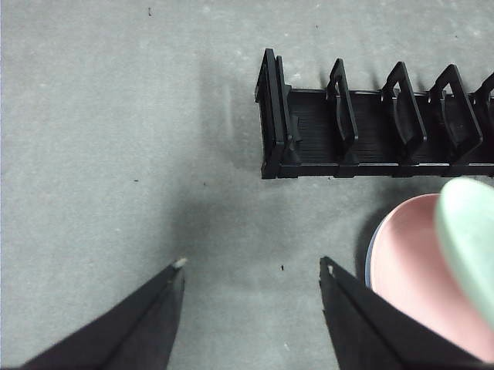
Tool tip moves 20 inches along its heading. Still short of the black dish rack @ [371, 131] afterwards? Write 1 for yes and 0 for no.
0

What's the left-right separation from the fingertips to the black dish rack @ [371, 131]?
Right: 5.7 inches.

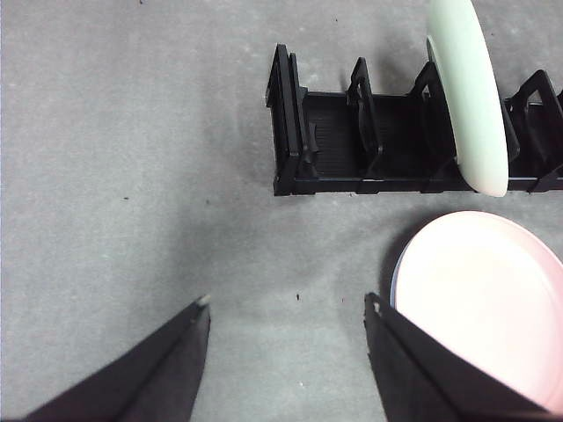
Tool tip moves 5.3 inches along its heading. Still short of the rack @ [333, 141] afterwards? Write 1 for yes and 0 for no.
1

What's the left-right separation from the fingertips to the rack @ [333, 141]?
Right: 1.9 inches.

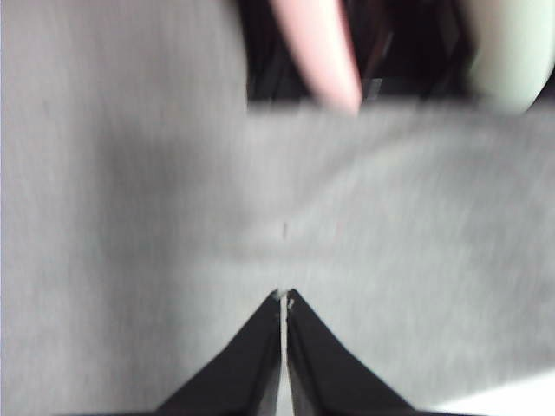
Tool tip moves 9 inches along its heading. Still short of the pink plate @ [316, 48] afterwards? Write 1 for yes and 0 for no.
0

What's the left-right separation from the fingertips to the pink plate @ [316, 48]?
Right: 0.7 inches.

